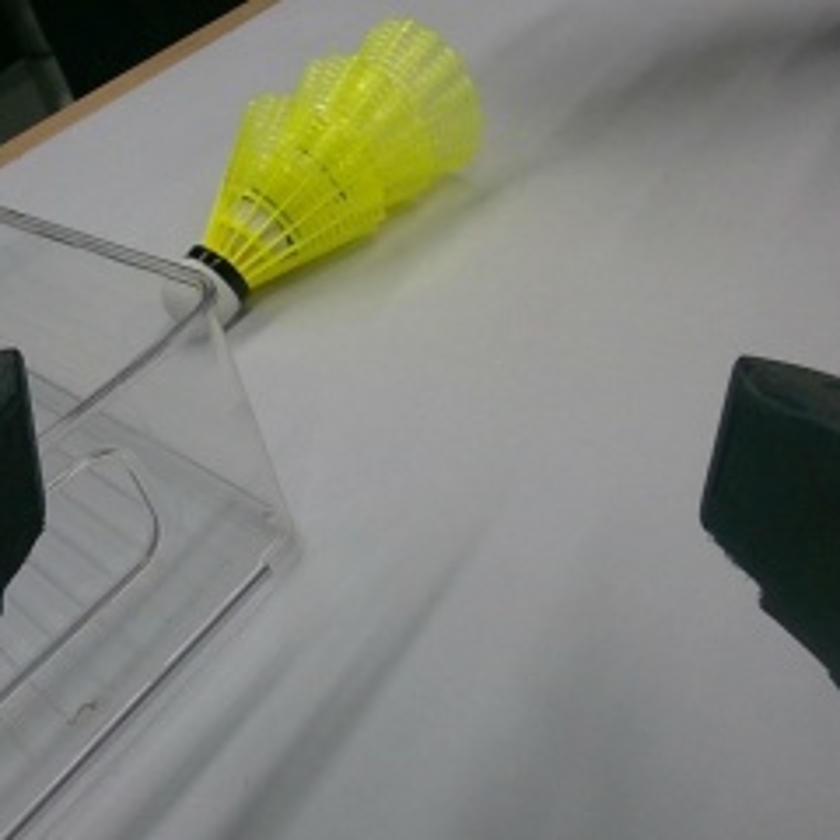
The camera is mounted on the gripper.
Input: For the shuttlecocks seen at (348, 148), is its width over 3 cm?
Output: Yep
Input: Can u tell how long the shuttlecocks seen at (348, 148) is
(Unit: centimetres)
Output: 11.5
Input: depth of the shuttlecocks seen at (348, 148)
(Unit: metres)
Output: 0.268
